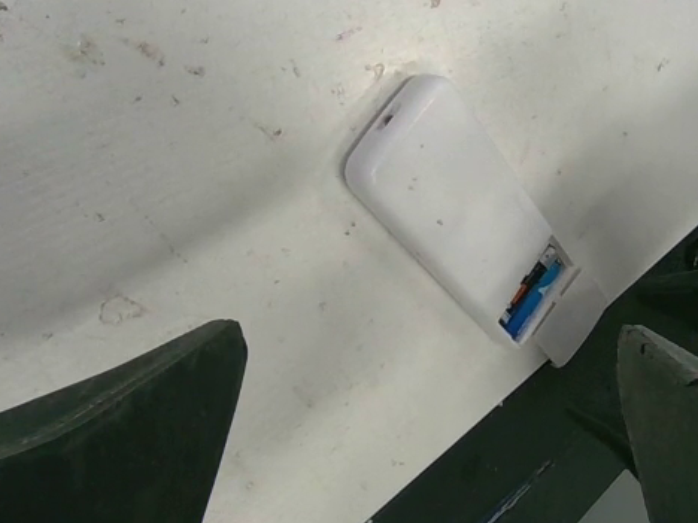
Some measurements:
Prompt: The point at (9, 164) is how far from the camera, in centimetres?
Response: 18.2 cm.

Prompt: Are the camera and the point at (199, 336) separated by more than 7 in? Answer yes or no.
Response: No.

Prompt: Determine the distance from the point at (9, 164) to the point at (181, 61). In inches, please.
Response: 2.1 in.

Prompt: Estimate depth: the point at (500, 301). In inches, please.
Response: 10.9 in.

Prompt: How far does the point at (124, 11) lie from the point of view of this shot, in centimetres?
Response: 18.6 cm.

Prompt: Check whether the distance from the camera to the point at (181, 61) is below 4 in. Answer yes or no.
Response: No.

